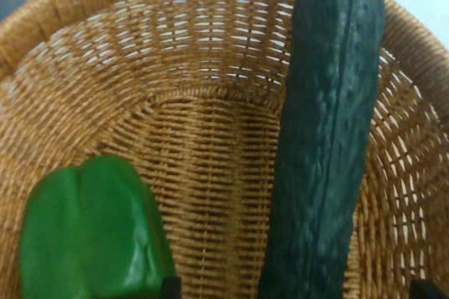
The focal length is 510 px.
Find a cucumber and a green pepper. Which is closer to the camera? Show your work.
Cucumber: at (331, 81), depth ≈ 19.7 cm
Green pepper: at (96, 262), depth ≈ 22.2 cm
Compare the depths: 19.7 < 22.2
Answer: cucumber
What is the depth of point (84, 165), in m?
0.252
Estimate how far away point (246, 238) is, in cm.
28.7
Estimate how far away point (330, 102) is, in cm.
19.7
